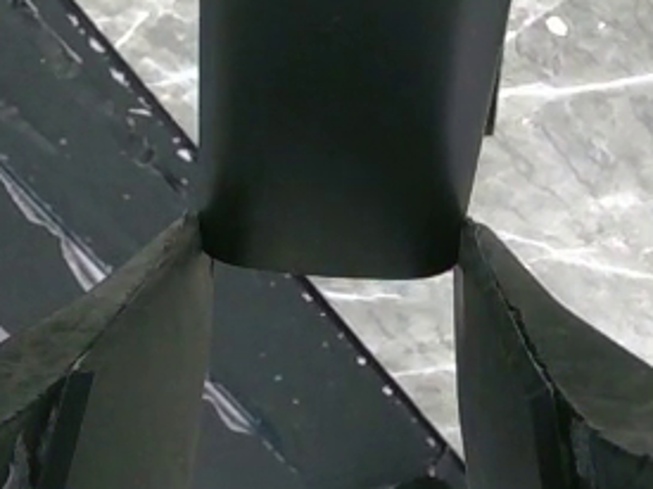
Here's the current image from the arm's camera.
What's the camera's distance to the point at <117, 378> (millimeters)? The depth is 97 millimeters.
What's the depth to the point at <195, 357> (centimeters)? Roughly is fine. Somewhere near 14 centimeters.
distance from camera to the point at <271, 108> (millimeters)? About 133 millimeters.
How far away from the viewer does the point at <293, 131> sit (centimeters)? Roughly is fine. Looks like 13 centimeters.
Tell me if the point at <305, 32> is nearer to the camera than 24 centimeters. Yes
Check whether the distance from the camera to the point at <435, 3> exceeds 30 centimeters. No
